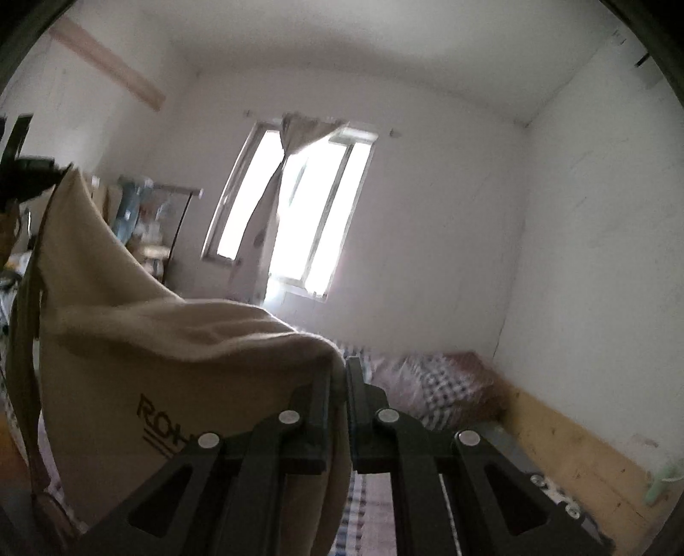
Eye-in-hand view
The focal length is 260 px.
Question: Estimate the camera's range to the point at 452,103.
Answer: 1.50 m

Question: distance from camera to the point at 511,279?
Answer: 1.49 m

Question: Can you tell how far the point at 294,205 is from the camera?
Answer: 1.72 m

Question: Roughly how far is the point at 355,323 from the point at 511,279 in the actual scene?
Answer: 1.10 m

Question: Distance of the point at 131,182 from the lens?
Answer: 1.32 m

